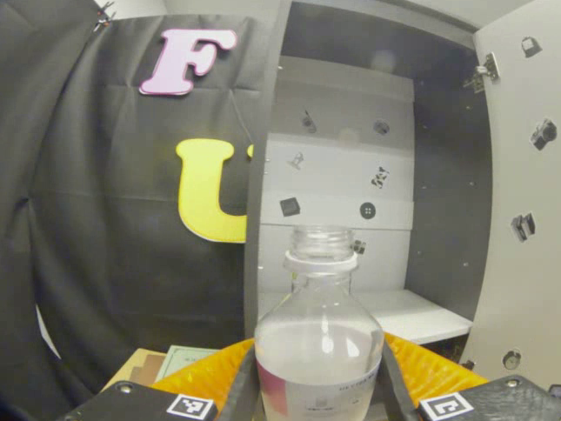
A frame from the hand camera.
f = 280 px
What's the spatial distance between the spot at [115, 210] and the white shelf at [411, 314]? Answer: 82.1 centimeters
How far off is the white shelf at [411, 314] from whoever took this picture? Answer: 46.0 centimeters
What's the camera depth reading for the spot at [325, 344]? Answer: 10.0 centimeters
Along the viewing direction, how far away is the spot at [163, 183]? Answer: 75.9 centimeters
How far is the spot at [520, 95] from me, looking through this camera? Answer: 27.0 centimeters
